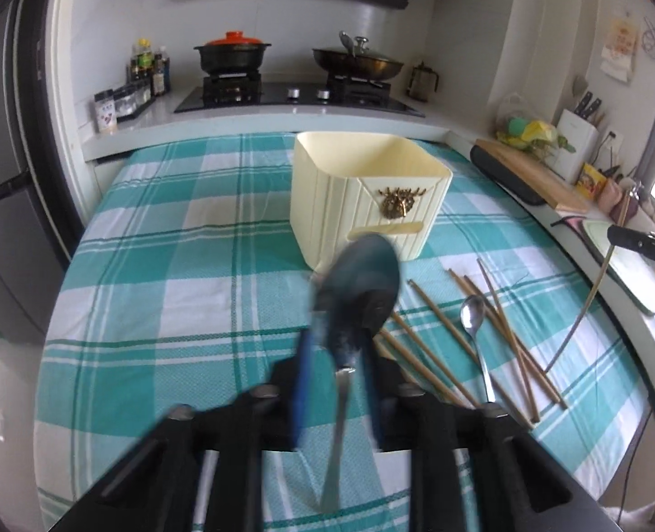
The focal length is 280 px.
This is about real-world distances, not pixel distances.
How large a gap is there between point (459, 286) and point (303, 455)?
0.272 metres

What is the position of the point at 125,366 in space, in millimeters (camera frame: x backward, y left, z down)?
(-203, 193, 96)

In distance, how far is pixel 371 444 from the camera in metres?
0.193

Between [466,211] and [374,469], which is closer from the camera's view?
[374,469]

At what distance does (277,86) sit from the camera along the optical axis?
86.3cm

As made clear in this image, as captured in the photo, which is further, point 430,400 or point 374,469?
point 374,469

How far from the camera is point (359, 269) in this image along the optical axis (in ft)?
0.438

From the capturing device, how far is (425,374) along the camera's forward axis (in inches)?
9.47

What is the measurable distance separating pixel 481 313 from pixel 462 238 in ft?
0.540

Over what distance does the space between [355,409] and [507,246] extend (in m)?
0.388

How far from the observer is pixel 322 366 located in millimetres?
241

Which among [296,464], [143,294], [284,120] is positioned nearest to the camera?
[296,464]

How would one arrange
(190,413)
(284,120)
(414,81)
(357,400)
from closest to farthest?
(190,413) → (357,400) → (284,120) → (414,81)

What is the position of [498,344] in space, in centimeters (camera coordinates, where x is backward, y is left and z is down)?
(-27.4, -20.1, 9.3)

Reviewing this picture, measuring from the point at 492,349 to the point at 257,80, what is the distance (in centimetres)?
92.3

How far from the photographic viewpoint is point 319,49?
2.295 feet

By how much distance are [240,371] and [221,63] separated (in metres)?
0.833

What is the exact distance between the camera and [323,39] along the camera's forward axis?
0.883m

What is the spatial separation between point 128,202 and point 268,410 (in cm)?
46.7

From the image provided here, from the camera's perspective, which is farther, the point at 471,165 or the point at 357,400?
the point at 471,165

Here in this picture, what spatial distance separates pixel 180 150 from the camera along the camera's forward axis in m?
0.516

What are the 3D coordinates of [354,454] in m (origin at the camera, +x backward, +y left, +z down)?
(-0.186, -0.021, 0.151)

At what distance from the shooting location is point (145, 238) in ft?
1.067
